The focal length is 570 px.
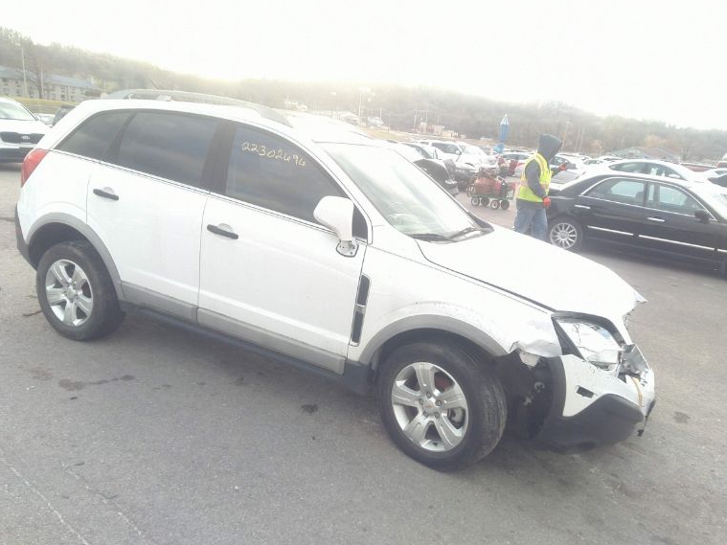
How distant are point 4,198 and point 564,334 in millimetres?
10128

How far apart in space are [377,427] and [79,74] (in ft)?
282

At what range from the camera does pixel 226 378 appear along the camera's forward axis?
4003mm

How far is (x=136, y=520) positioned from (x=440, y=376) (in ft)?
5.30

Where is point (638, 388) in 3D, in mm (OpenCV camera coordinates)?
(1460, 615, 2993)

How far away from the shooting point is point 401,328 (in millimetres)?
3072

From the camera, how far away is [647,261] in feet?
33.4

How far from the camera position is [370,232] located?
10.6ft

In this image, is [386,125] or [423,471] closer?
[423,471]

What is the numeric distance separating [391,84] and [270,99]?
56.2 meters

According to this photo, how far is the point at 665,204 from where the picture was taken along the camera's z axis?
927 cm

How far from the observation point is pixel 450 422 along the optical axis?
306 centimetres

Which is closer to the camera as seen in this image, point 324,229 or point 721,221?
point 324,229

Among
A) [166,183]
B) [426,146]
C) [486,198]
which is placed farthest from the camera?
[426,146]

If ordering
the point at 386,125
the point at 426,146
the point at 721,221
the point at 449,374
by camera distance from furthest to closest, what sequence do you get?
the point at 386,125
the point at 426,146
the point at 721,221
the point at 449,374

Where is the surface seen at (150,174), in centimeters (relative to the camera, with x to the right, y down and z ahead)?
(-145, -66, 392)

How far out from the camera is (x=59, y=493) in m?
2.67

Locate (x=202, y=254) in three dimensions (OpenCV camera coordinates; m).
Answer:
(-1.03, -0.12, 3.67)

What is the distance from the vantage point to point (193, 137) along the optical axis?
3852 mm

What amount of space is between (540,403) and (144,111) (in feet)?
10.9

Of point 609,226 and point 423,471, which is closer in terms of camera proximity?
point 423,471

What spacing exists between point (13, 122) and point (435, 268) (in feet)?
44.7

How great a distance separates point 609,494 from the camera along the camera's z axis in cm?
307
